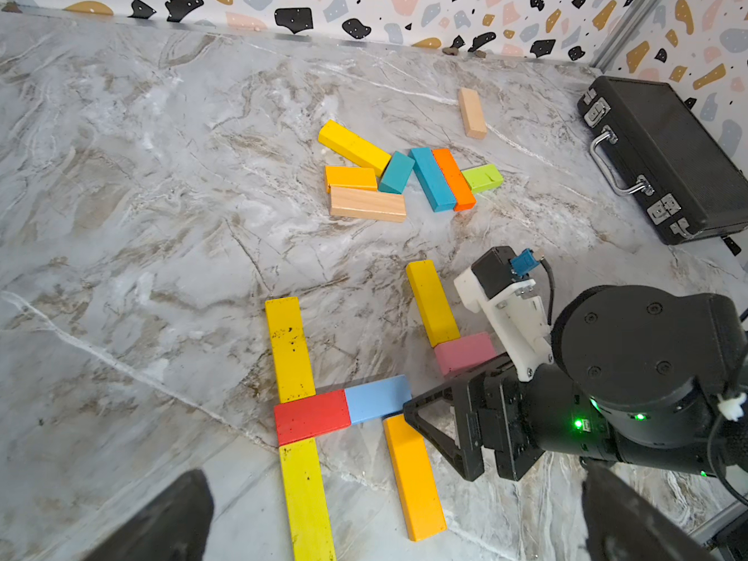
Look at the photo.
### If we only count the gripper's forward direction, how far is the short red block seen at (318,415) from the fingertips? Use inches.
Around 6.7 inches to go.

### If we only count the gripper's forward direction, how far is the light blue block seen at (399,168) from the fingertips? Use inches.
Around 16.4 inches to go.

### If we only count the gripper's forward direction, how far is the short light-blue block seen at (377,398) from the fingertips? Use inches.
Around 7.5 inches to go.

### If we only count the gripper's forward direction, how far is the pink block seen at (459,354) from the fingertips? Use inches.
Around 9.5 inches to go.

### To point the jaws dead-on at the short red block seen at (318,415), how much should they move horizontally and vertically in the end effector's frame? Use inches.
It's 2.5 inches to the left and 6.0 inches down in the gripper's frame.

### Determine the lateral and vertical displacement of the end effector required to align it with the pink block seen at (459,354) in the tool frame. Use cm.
The sideways and vertical offset from the gripper's axis to the pink block seen at (459,354) is 6.5 centimeters to the right and 15.1 centimeters down.

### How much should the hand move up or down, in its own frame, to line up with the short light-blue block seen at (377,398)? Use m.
Move the gripper 0.157 meters down.

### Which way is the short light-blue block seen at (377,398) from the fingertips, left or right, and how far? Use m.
Probably 0.016 meters to the left.

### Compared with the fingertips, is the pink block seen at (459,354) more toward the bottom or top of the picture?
The pink block seen at (459,354) is closer to the top edge than the fingertips.

